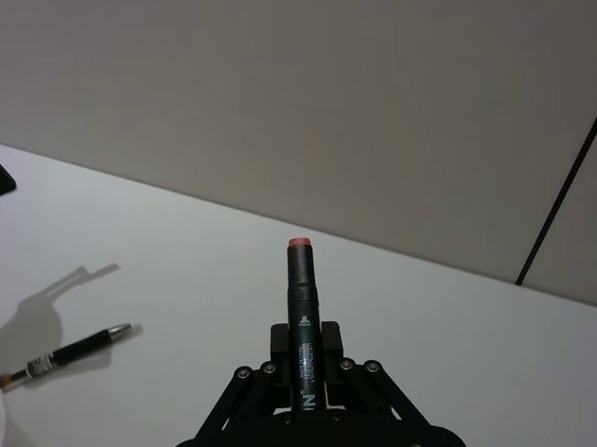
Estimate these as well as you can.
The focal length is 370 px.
The red-tipped pen located at (302, 280) is how far from the camera?
[A] 17 centimeters [B] 8 centimeters [C] 38 centimeters [D] 82 centimeters
Answer:
A
Compare the depth of pixel (122, 60) and pixel (173, 398). Which is farther?
[A] pixel (173, 398) [B] pixel (122, 60)
Answer:
B
Estimate the true distance between pixel (483, 199) and the red-tipped pen located at (302, 280).
[A] 39 centimeters [B] 19 centimeters
Answer:
B
Depth-wise, pixel (390, 263) or pixel (124, 101): which comes first?
[A] pixel (124, 101) [B] pixel (390, 263)
Answer:
B
What is the depth separation between pixel (144, 391) and pixel (256, 166), the farther of the two?
[A] 5 centimeters [B] 10 centimeters
Answer:
B
